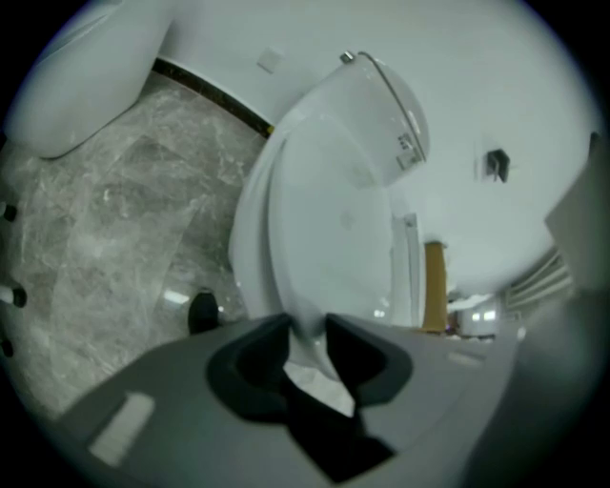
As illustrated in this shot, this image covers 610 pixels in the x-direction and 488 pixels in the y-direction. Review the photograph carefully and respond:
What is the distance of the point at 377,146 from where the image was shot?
0.34 m

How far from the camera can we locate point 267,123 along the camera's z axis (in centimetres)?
59.5

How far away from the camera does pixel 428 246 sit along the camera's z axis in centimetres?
115.0

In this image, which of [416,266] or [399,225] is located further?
[399,225]

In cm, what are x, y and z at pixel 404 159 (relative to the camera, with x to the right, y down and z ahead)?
(30.4, -26.6, 35.6)

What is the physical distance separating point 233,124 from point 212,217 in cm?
52.4

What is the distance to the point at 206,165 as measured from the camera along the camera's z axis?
0.47m

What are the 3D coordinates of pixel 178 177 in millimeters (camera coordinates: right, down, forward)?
(-470, -249, 397)

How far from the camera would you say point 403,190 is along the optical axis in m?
0.78

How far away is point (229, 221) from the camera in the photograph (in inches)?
20.25

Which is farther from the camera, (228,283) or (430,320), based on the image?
(430,320)

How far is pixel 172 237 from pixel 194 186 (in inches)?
8.16

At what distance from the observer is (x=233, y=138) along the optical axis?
0.55 meters

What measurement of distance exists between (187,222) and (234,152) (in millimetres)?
391

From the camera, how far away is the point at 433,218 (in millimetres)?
887

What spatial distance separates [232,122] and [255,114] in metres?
0.13

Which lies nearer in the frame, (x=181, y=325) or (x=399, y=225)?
(x=181, y=325)
